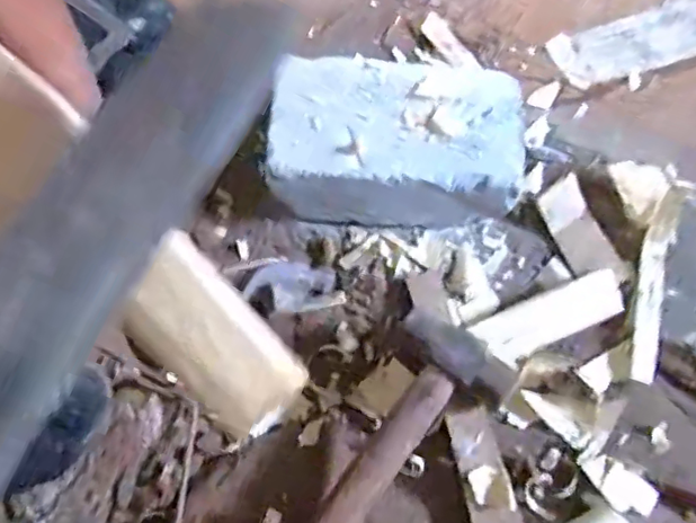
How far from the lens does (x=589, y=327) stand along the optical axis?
51.7 cm

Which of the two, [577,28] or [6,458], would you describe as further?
[577,28]

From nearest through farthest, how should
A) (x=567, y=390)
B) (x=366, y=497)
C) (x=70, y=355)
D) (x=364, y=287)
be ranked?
(x=70, y=355)
(x=366, y=497)
(x=567, y=390)
(x=364, y=287)

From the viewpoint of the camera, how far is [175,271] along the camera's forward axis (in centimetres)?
16.5

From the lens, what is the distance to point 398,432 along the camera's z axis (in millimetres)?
459

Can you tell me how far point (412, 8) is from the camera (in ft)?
2.052

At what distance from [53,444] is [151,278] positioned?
389 millimetres

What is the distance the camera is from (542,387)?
504 mm

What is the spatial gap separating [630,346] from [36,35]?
459mm

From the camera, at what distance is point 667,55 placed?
1.910ft

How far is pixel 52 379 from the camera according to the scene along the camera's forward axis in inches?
6.12

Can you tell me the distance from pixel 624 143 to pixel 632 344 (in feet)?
0.626

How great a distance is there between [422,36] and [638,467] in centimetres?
42.7

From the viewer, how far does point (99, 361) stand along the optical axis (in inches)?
20.77

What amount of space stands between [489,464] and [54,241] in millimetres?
398

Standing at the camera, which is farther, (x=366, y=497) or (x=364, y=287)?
(x=364, y=287)

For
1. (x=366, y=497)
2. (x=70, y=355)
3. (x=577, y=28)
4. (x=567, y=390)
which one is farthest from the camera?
(x=577, y=28)

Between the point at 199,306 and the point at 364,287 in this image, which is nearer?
the point at 199,306

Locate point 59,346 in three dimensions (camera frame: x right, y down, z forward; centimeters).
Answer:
(-7.0, 2.1, 15.3)

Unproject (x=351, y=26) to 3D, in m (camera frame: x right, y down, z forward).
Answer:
(0.004, -0.226, 0.607)

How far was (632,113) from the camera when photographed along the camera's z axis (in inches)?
22.85

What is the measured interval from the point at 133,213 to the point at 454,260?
424mm

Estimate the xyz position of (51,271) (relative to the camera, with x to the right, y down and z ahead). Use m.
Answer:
(-0.069, 0.002, 0.147)
